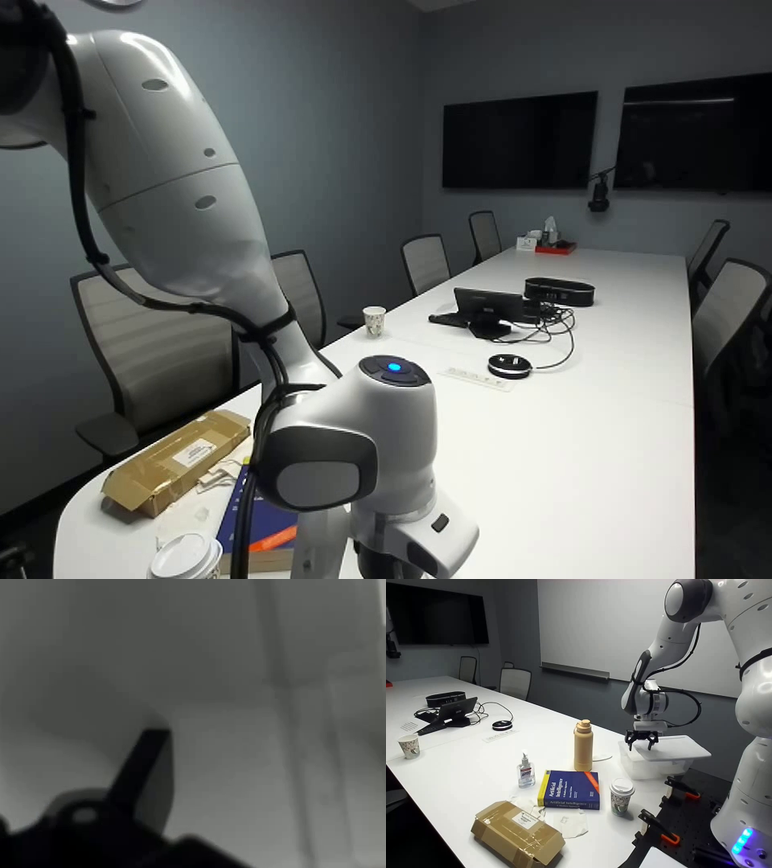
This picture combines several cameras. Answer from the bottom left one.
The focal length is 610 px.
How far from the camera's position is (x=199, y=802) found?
163 millimetres

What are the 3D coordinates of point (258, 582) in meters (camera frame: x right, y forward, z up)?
(0.016, 0.142, 0.034)

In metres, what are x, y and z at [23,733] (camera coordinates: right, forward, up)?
(-0.042, 0.156, -0.002)

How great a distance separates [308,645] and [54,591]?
6.2 centimetres

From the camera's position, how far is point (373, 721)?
15.6cm

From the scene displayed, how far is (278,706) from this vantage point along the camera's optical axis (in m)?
0.154

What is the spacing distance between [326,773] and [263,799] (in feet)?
0.059

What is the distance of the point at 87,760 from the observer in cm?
15.8

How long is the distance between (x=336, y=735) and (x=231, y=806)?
34 millimetres

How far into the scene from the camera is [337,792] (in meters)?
0.163

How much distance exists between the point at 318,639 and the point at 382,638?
17 mm

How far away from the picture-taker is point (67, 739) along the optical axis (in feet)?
0.513

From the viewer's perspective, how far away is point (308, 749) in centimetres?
15.8

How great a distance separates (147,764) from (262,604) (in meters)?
0.047

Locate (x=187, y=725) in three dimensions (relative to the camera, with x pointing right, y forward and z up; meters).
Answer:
(-0.001, 0.155, 0.000)

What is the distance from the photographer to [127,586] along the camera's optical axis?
14.2 cm

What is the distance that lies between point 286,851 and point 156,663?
6.4 cm

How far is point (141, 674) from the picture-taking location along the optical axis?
0.150 meters
